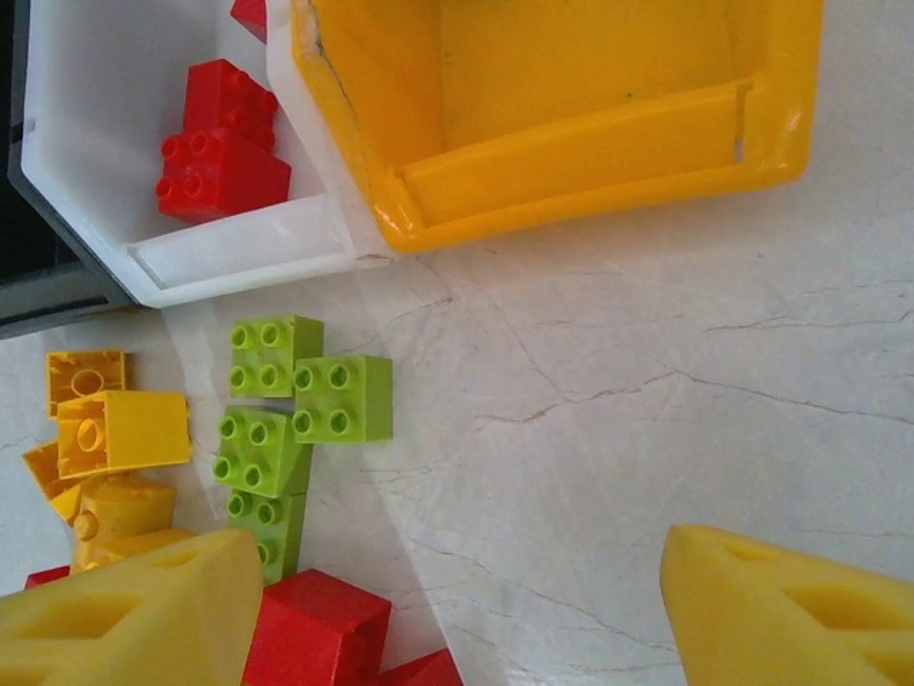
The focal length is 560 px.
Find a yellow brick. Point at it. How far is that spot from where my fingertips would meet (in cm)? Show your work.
Where the fingertips would meet: at (459, 556), depth ≈ 9.3 cm
Yellow brick: at (112, 429), depth ≈ 22.0 cm
Forward = object depth − fingertip depth = 22.0 − 9.3 = 12.7 cm
Right of the fingertips ≈ -13.5 cm
Down from the fingertips ≈ -0.2 cm
Total distance = √(forward² + right² + down²) = √(12.7² + (-13.5)² + (-0.2)²) = 18.5 cm
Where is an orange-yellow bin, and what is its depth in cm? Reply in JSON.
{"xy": [483, 117], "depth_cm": 20.7}
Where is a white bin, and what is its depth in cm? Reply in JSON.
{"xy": [109, 60], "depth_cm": 22.0}
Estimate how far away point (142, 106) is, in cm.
23.2
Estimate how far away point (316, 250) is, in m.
0.193
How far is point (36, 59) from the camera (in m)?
0.201
